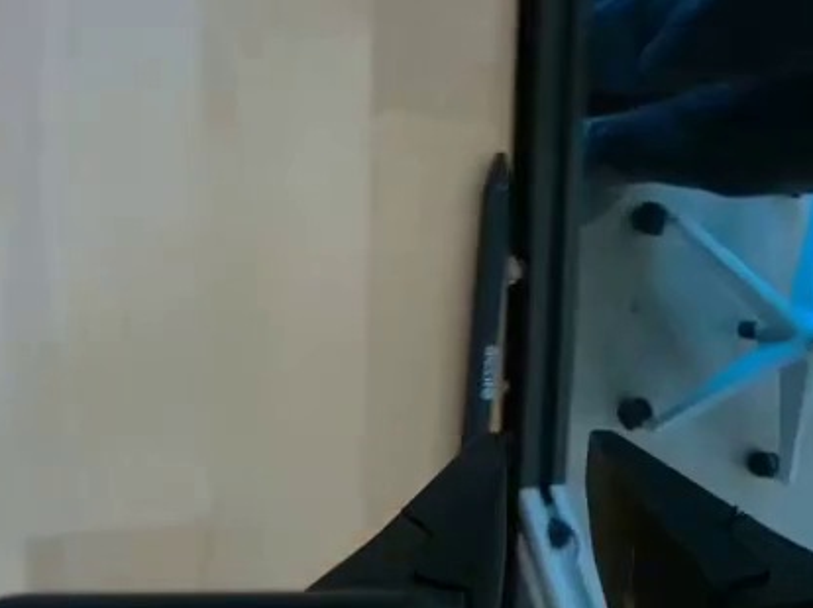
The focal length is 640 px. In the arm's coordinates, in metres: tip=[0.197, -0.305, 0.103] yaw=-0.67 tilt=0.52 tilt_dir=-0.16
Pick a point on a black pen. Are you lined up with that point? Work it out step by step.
Black pen: pixel (491, 291)
Going straight down, the gripper lands at: (367, 385)
Gap right in the image ≈ 0.043 m
Gap up in the image ≈ 0.030 m
Image right, in the arm's axes = (cos(yaw), sin(yaw)) = (cos(-0.67), sin(-0.67)) = (0.784, -0.621)
Image up, in the arm's axes = (-sin(yaw), cos(yaw)) = (0.621, 0.784)
Move = gap right × image right + gap up × image up = 0.043 × (0.784, -0.621) + 0.030 × (0.621, 0.784) = (0.052, -0.003) m
New position = tip + move = (0.197, -0.305) + (0.052, -0.003) = (0.249, -0.308) m
Distance to move = √(0.052² + (-0.003)²) = 0.052 m
Lined up (within 0.02 m)? 0.052 ≥ 0.02, so no
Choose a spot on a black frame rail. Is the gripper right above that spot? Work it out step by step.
Black frame rail: pixel (541, 230)
Going straight down, the gripper lands at: (367, 385)
Gap right in the image ≈ 0.060 m
Gap up in the image ≈ 0.051 m
Image right, in the arm's axes = (cos(yaw), sin(yaw)) = (cos(-0.67), sin(-0.67)) = (0.784, -0.621)
Image up, in the arm's axes = (-sin(yaw), cos(yaw)) = (0.621, 0.784)
Move = gap right × image right + gap up × image up = 0.060 × (0.784, -0.621) + 0.051 × (0.621, 0.784) = (0.079, 0.003) m
New position = tip + move = (0.197, -0.305) + (0.079, 0.003) = (0.276, -0.302) m
Distance to move = √(0.079² + 0.003²) = 0.079 m
Lined up (within 0.02 m)? 0.079 ≥ 0.02, so no
